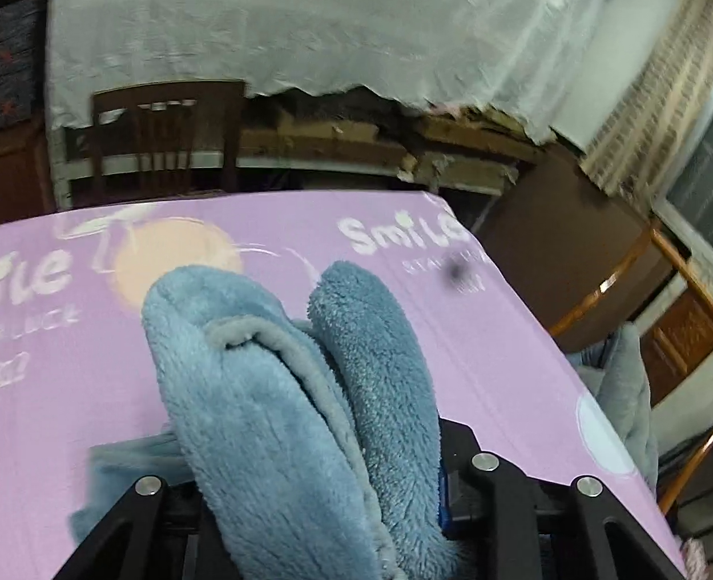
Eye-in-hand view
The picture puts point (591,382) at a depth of 21.5 inches.
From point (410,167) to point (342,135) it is 11.8 inches.
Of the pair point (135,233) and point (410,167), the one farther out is point (410,167).
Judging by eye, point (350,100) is 39.1 inches from the camera.
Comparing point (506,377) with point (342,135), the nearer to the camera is point (506,377).
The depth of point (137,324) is 11.6 inches.
